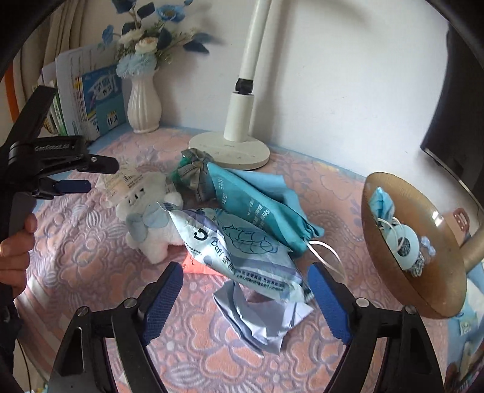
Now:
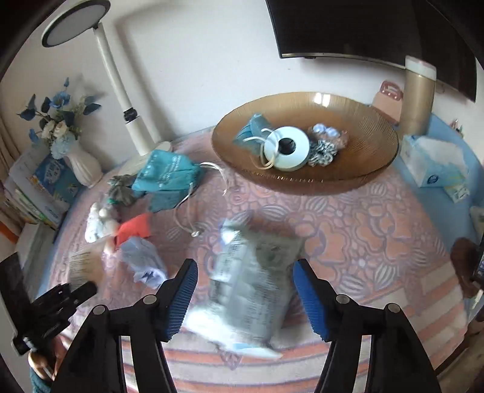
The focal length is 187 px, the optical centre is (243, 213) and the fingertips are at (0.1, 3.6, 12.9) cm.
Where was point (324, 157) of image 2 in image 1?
[417, 269]
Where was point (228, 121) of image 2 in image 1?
[369, 183]
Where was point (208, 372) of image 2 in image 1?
out of view
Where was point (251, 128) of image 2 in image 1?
[384, 208]
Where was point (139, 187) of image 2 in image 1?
[222, 185]
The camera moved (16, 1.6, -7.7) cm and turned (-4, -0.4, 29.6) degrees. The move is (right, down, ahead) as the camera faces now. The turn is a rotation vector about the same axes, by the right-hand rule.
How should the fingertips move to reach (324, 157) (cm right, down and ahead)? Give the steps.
In image 1: (417, 269)
Lens distortion: too large to triangulate
Depth ≈ 26.6 cm
Right of the camera ≈ 12.8 cm
Down from the camera ≈ -8.9 cm
Offset = (right, down, depth) − fingertips = (12.8, -8.9, 26.6) − (0.1, 3.6, 12.9) = (12.7, -12.5, 13.7) cm
Would closing now pinch that exact spot? no
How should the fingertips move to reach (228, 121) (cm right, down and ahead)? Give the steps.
In image 1: (369, 183)
Lens distortion: too large to triangulate
Depth ≈ 29.6 cm
Right of the camera ≈ -2.6 cm
Down from the camera ≈ -16.2 cm
Offset = (right, down, depth) − fingertips = (-2.6, -16.2, 29.6) − (0.1, 3.6, 12.9) = (-2.7, -19.8, 16.7) cm
Would closing now pinch that exact spot? no
